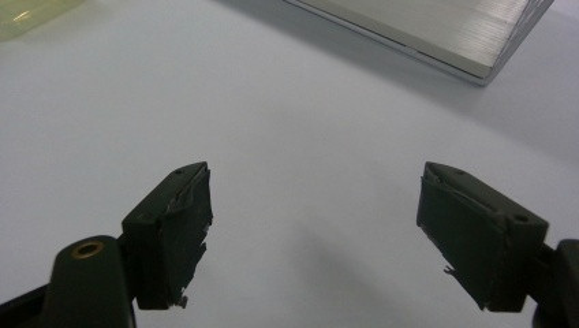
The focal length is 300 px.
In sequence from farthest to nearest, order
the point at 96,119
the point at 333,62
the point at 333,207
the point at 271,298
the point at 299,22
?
the point at 299,22 > the point at 333,62 > the point at 96,119 > the point at 333,207 > the point at 271,298

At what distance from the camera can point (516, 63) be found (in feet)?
0.747

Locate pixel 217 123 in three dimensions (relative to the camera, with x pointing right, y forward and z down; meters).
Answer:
(-0.045, 0.189, -0.025)

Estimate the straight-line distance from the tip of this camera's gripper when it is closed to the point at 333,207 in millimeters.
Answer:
52

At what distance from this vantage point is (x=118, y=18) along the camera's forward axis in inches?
9.73

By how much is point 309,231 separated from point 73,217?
0.121 meters

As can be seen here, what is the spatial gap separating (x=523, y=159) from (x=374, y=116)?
9.2 centimetres

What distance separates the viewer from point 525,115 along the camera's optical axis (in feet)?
0.650

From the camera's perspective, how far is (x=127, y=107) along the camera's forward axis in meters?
0.194

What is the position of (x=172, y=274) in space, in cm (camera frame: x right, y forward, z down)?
(-2.7, 7.0, 2.6)

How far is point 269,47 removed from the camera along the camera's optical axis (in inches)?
9.19

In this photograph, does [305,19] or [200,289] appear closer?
[200,289]

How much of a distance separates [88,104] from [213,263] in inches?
5.48

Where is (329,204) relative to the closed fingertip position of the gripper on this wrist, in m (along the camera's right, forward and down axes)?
(0.013, 0.047, 0.015)

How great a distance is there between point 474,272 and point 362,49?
199 millimetres

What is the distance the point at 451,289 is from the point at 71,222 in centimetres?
18.9

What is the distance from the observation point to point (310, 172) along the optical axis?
17.1 cm

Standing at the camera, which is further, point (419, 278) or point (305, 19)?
point (305, 19)

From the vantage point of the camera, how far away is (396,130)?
18.9cm

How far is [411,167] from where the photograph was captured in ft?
0.571

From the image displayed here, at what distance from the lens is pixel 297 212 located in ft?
0.515

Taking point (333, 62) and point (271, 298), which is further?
point (333, 62)

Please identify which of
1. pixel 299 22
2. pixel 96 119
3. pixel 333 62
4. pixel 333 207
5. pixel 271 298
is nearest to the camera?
pixel 271 298

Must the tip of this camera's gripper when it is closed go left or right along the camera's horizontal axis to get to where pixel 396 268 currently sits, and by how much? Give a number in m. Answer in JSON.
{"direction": "right", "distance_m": 0.043}

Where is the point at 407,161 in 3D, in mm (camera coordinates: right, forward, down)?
(70, 176, -1)

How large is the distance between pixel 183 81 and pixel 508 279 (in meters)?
0.207

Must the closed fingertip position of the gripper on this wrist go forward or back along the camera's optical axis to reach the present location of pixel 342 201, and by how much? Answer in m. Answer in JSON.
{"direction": "forward", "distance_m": 0.048}
